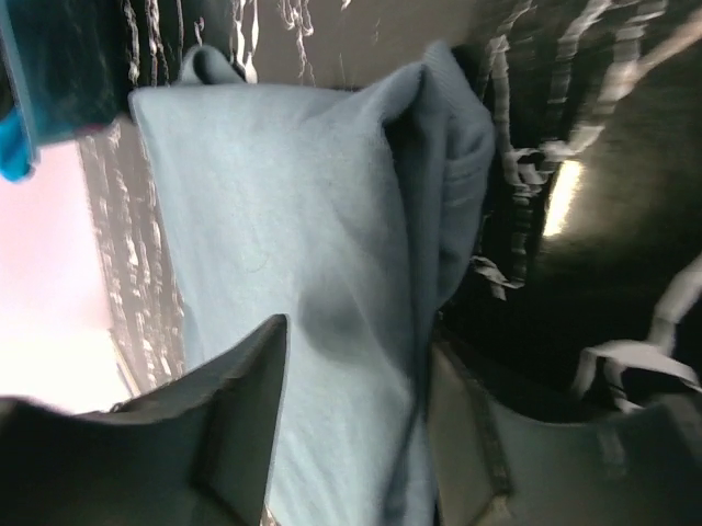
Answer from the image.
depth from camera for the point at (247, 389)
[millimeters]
91 millimeters
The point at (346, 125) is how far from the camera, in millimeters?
116 millimeters
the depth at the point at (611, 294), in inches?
4.0 inches
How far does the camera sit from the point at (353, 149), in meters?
0.113 meters
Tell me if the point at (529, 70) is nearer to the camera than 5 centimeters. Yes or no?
No
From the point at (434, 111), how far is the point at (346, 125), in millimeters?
24 millimeters
